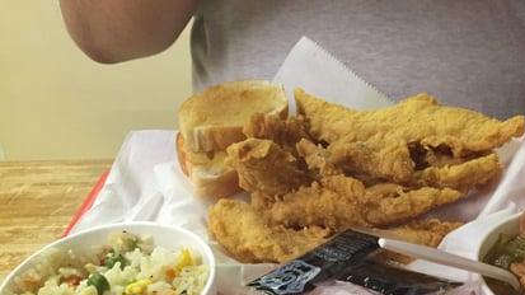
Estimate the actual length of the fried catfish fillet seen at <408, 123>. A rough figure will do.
16 cm
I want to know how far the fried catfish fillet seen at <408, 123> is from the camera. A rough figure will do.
79 cm
